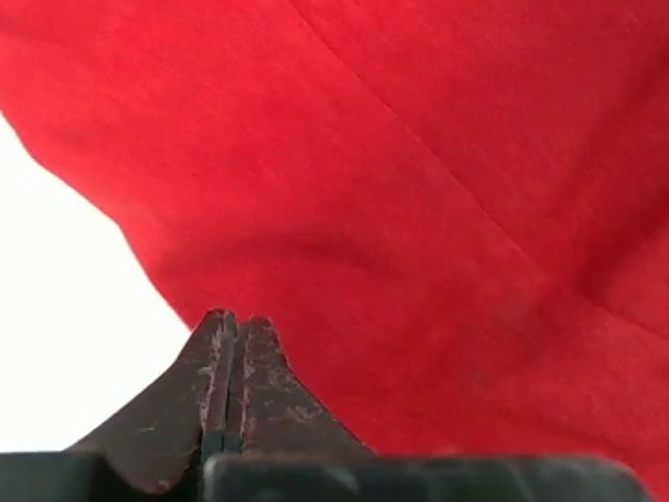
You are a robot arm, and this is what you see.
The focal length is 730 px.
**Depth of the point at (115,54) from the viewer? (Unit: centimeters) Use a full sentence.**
From the lens, the point at (115,54) is about 17.3 cm away.

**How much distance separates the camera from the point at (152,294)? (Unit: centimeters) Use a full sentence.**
Measured from the camera, the point at (152,294) is 17.4 cm away.

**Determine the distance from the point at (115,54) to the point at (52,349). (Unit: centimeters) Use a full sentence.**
The point at (115,54) and the point at (52,349) are 7.4 cm apart.

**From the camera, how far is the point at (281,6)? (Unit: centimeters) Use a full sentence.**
From the viewpoint of this photo, the point at (281,6) is 18.0 cm away.

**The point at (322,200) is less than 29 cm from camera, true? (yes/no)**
Yes.

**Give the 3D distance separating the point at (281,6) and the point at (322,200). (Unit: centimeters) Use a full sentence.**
The Euclidean distance from the point at (281,6) to the point at (322,200) measures 5.0 cm.

